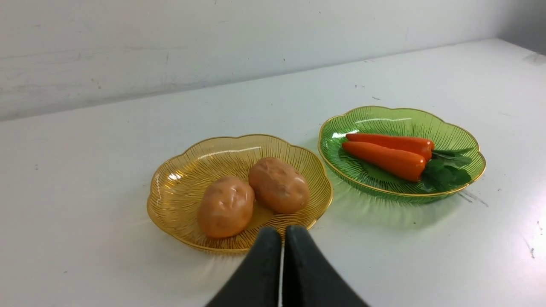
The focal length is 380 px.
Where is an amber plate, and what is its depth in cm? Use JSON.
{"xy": [220, 157], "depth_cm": 59.6}
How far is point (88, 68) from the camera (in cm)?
75.3
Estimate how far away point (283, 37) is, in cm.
87.6
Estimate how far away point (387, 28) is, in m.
0.987
